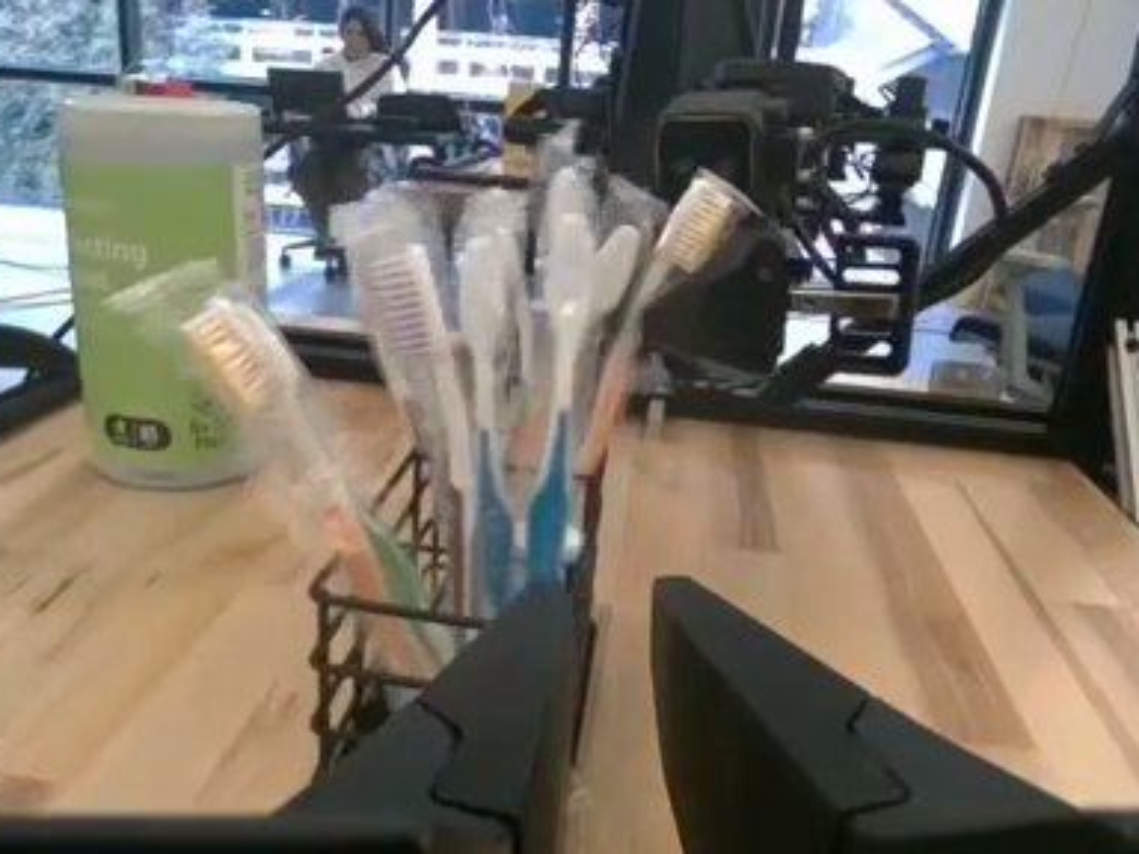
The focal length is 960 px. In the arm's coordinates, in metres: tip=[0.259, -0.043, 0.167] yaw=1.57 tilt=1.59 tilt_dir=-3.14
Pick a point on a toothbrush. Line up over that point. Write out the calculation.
Toothbrush: pixel (487, 262)
Spot straight below the gripper: below the image
Offset right in the image ≈ -0.024 m
Offset up in the image ≈ 0.170 m
Image right, in the arm's axes = (cos(yaw), sin(yaw)) = (cos(1.57), sin(1.57)) = (0.001, 1.000)
Image up, in the arm's axes = (-sin(yaw), cos(yaw)) = (-1.000, 0.001)
Move = offset right × image right + offset up × image up = -0.024 × (0.001, 1.000) + 0.170 × (-1.000, 0.001) = (-0.170, -0.024) m
Target = tip + move = (0.259, -0.043) + (-0.170, -0.024) = (0.089, -0.067) m
Distance to move = √((-0.170)² + (-0.024)²) = 0.172 m
Lined up before the move (within 0.02 m)? 0.172 ≥ 0.02, so no
